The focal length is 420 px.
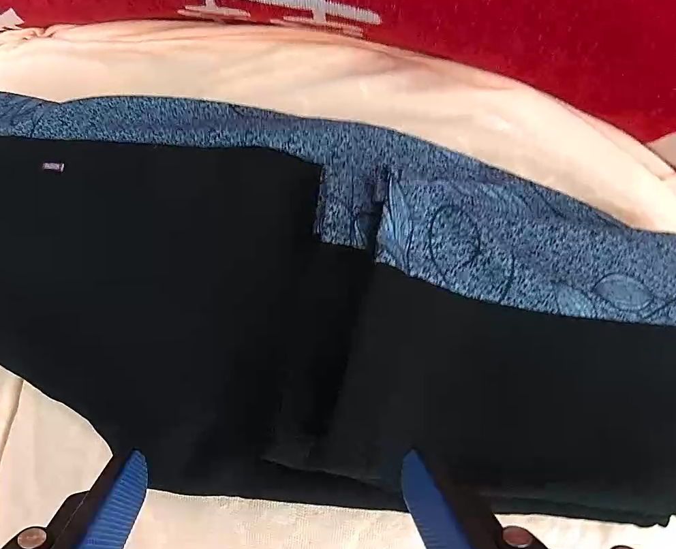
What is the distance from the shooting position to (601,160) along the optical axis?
0.772ft

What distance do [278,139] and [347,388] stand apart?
0.439 feet

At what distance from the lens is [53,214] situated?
206mm

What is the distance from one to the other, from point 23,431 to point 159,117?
0.702 ft

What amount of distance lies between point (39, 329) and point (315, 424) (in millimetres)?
157

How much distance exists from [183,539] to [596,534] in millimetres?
236

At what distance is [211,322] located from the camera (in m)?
0.18

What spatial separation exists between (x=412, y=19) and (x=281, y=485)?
245mm

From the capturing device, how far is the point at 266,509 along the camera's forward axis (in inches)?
6.98

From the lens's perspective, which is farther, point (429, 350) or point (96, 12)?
point (96, 12)

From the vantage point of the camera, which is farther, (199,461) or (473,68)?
(473,68)

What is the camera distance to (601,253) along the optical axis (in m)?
0.18

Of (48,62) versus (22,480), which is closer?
(22,480)

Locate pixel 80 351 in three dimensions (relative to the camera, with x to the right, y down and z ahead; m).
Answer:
(-0.128, 0.035, 0.180)

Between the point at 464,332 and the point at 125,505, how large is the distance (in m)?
0.14

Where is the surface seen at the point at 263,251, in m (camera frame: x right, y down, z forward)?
(-0.034, -0.011, 0.192)

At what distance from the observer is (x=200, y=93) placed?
0.26 meters

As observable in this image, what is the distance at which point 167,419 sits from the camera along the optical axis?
6.68 inches

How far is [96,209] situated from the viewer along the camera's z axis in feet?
0.68

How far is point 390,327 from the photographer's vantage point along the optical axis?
0.16 m

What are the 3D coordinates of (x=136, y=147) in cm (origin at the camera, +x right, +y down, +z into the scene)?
(-11.3, -7.9, 21.9)
